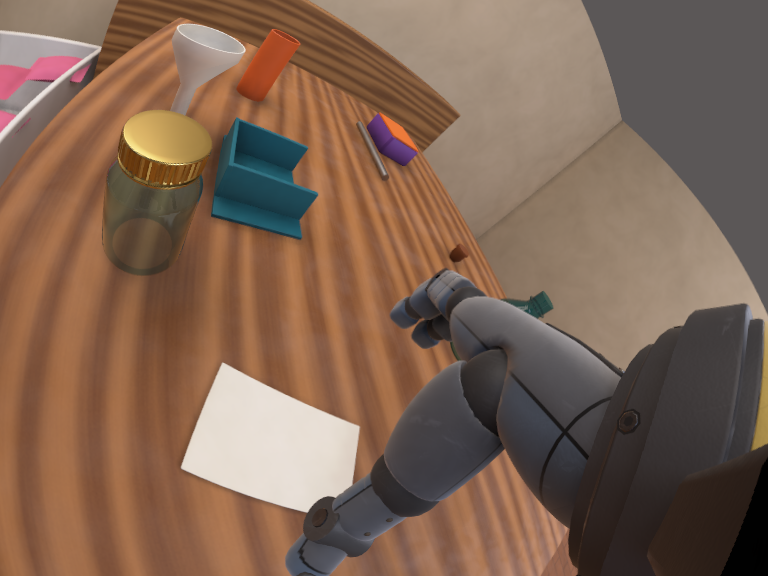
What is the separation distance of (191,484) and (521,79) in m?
2.580

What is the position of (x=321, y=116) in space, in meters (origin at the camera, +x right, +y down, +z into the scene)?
(-0.130, -0.357, 0.569)

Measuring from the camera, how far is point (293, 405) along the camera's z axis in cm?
20.8

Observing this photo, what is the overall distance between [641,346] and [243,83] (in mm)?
3077

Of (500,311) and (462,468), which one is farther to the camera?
(500,311)

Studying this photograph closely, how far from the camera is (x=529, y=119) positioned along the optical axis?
211.5 cm

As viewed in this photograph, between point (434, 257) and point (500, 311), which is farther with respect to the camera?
point (434, 257)

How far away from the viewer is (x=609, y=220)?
7.761 ft

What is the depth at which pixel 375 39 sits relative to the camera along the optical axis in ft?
4.465

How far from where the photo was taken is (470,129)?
2108 millimetres

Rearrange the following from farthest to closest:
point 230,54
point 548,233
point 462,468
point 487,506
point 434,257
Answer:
1. point 548,233
2. point 434,257
3. point 487,506
4. point 230,54
5. point 462,468

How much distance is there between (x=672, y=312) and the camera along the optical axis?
1.837 metres

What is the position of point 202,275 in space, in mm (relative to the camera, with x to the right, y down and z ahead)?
(-144, -10, 216)

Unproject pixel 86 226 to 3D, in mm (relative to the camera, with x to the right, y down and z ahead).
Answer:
(-227, -47, 155)

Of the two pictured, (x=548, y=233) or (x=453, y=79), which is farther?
(x=548, y=233)

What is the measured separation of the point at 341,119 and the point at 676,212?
9.904ft

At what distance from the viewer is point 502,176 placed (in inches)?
104.75

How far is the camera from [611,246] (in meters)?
2.337

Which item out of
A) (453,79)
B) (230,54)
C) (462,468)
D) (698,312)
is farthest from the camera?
(453,79)

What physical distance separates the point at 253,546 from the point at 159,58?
24.90 inches

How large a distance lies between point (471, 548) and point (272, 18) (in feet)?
4.524

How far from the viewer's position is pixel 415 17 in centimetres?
127.8

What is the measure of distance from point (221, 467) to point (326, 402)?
0.331 ft
